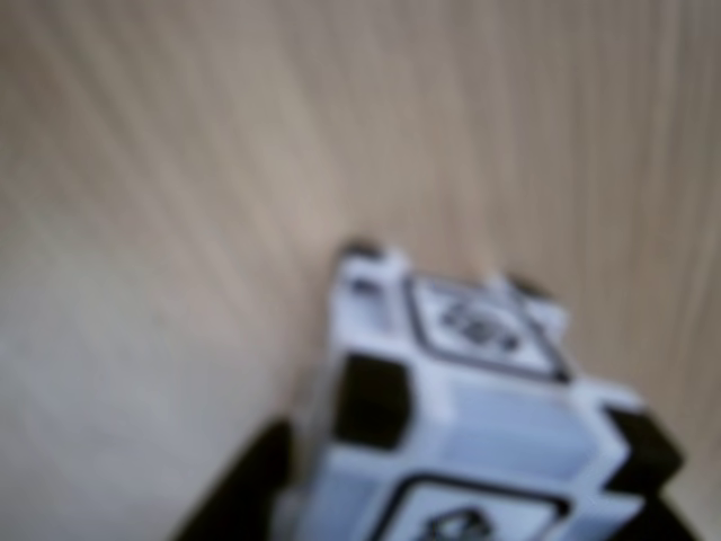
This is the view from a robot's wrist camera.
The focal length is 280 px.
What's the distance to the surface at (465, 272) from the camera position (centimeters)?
~8.9cm
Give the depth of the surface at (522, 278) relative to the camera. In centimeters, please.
~9.2cm
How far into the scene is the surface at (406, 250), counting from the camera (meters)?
~0.085m
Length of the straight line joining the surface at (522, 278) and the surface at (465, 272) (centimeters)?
~2.0cm
